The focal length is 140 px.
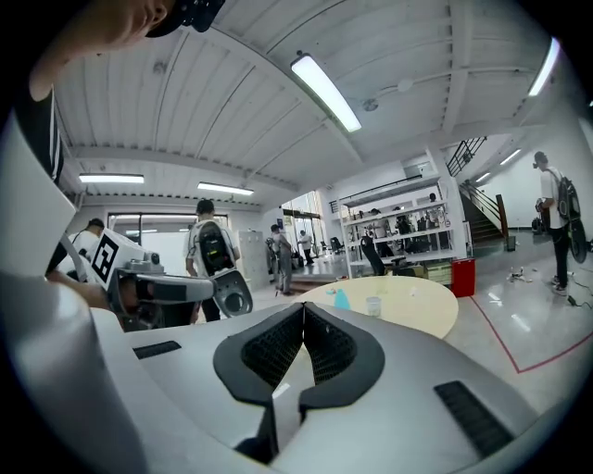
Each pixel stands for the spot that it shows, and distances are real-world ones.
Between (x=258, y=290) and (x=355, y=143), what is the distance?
4.586 meters

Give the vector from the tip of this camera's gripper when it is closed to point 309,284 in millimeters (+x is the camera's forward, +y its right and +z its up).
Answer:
(3458, 186, -1238)

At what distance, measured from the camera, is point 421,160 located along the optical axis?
5.868 metres

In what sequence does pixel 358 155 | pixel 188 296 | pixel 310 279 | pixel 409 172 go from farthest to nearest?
pixel 409 172 → pixel 310 279 → pixel 358 155 → pixel 188 296

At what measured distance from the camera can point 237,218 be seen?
4.461 m

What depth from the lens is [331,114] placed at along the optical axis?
1557mm

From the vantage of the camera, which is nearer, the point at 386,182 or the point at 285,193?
the point at 285,193

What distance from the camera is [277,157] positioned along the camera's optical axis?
8.271 feet

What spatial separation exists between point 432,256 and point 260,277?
4357 millimetres

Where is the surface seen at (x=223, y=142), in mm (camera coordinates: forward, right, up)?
(1776, -1242, 1468)

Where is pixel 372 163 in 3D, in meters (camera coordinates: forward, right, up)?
(2.691, 1.531, 1.592)

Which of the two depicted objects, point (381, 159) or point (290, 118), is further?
point (381, 159)

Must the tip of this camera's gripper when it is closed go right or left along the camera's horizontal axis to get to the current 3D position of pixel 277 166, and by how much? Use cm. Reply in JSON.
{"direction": "left", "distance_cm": 54.8}

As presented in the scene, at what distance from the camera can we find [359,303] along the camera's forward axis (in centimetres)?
75.2

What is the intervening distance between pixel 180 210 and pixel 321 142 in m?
4.105

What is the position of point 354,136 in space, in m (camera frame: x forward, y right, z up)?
(2.139, 0.926, 1.798)

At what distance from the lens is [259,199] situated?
4573 mm

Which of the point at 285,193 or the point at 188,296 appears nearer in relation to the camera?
the point at 188,296

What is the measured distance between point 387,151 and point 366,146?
0.496 metres

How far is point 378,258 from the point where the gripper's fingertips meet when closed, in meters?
2.305

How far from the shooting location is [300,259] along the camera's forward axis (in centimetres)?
576.0

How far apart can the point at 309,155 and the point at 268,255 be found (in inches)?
131.14

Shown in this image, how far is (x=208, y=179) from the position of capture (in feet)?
8.764

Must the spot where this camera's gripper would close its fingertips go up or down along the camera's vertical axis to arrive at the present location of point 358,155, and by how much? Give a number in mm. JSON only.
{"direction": "up", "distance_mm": 1650}

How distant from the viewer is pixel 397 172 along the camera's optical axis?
6532 millimetres

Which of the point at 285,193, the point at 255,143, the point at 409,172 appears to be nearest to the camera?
the point at 255,143

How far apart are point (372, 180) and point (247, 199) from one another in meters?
6.719
